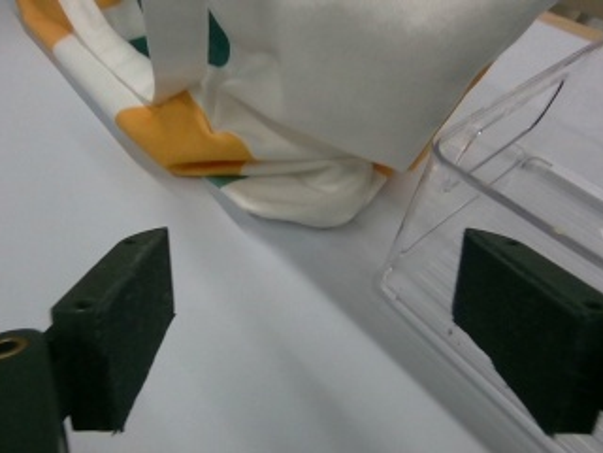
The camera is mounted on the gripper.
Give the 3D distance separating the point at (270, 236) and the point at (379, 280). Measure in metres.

I get 0.055 metres.

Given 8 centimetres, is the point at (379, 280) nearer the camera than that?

Nope.

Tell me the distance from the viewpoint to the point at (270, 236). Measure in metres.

0.200 metres or so.

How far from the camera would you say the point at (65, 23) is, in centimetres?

The point at (65, 23) sits about 28.6 centimetres away.

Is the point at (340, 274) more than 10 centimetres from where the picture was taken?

Yep.

